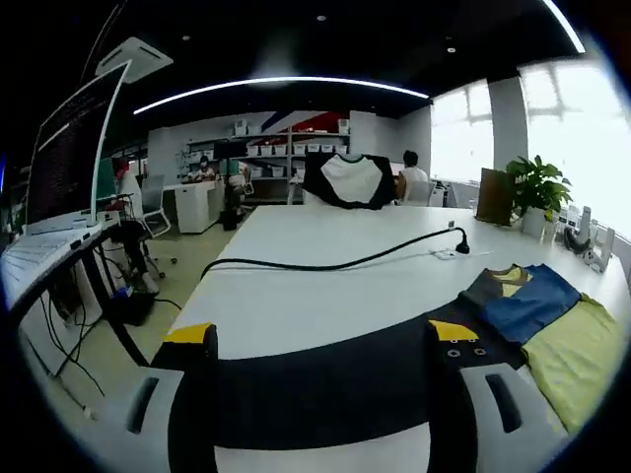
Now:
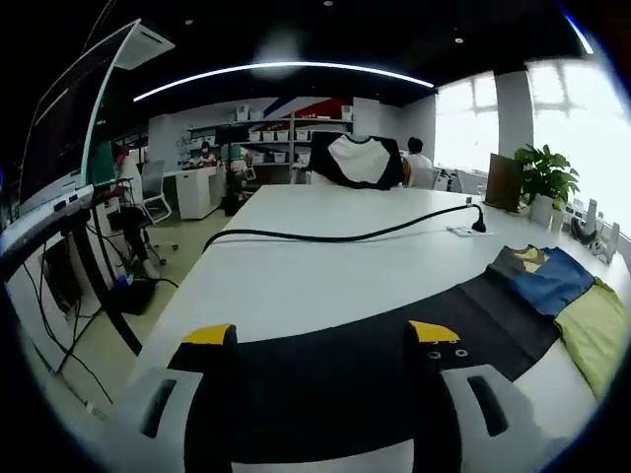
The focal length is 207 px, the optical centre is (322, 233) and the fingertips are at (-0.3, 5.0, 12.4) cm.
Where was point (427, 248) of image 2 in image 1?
[405, 275]
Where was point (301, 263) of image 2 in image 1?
[288, 291]
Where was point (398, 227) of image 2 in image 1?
[382, 253]
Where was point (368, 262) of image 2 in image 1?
[348, 290]
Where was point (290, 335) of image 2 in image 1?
[271, 355]
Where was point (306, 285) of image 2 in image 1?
[290, 311]
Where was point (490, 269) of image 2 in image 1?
[462, 296]
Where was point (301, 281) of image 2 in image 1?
[287, 308]
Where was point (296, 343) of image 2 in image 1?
[277, 360]
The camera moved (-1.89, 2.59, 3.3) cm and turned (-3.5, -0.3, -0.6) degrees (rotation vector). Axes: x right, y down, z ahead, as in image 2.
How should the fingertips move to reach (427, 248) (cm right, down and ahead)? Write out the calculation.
In image 1: (405, 275)
Lens distortion: too large to triangulate
Depth by eye ≈ 28.3 cm
Right of the camera ≈ 15.7 cm
Down from the camera ≈ 2.3 cm
Offset = (right, down, depth) - fingertips = (15.7, 2.3, 28.3) - (-0.3, 5.0, 12.4) = (16.0, -2.7, 15.9) cm
Between the fingers? no
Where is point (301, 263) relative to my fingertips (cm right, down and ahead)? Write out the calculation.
In image 1: (288, 291)
Lens distortion: too large to triangulate
Depth by eye ≈ 23.8 cm
Right of the camera = (x - centre x) · depth / focal length = (301 - 322) · 23.8 / 207 = -2.4 cm
Down from the camera = (y - centre y) · depth / focal length = (263 - 233) · 23.8 / 207 = 3.4 cm
Offset = (right, down, depth) - fingertips = (-2.4, 3.4, 23.8) - (-0.3, 5.0, 12.4) = (-2.1, -1.6, 11.4) cm
Between the fingers? no
